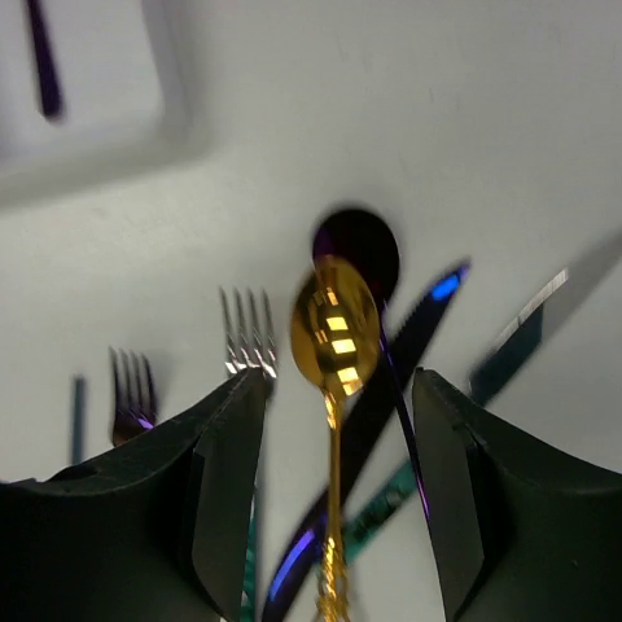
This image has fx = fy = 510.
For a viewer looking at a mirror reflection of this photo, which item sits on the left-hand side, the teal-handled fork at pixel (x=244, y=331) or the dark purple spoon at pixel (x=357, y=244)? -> the dark purple spoon
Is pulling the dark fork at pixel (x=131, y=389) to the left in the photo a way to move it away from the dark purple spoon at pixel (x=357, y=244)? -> yes
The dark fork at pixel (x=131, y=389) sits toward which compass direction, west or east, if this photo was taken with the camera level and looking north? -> west
